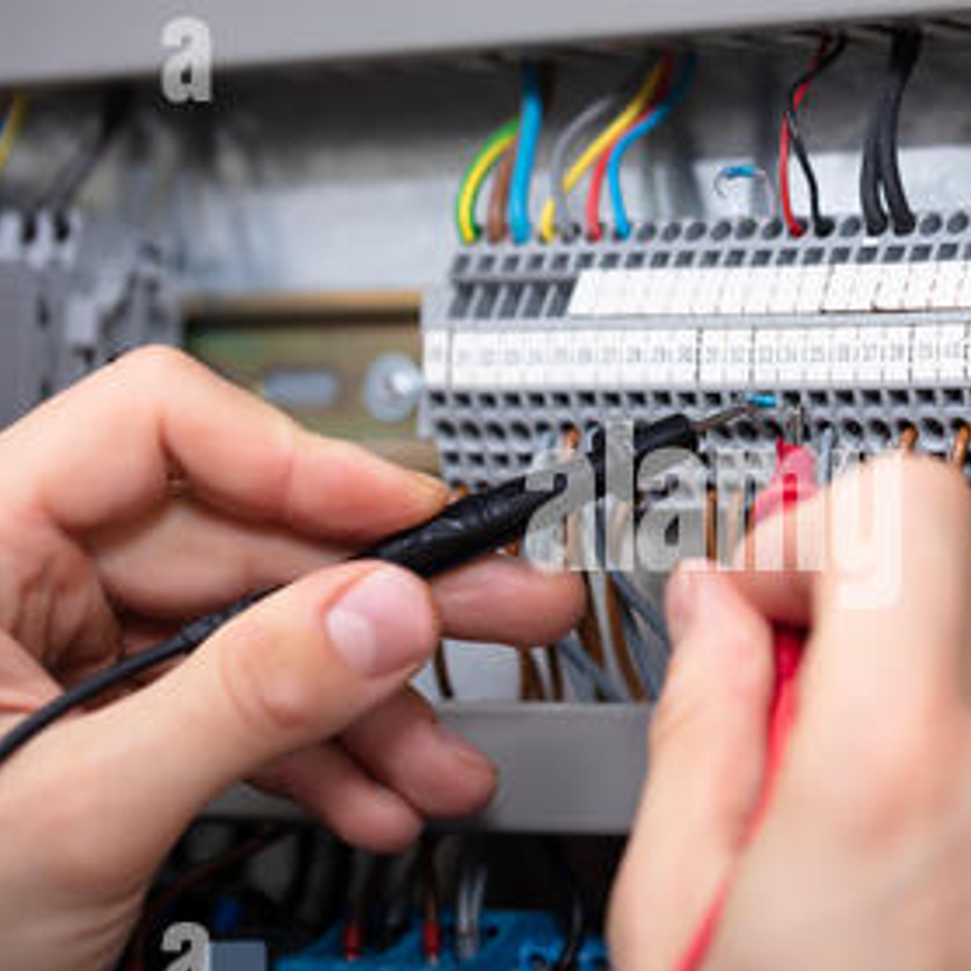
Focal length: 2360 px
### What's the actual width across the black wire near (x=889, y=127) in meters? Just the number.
0.004

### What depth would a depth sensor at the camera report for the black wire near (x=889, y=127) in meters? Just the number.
0.558

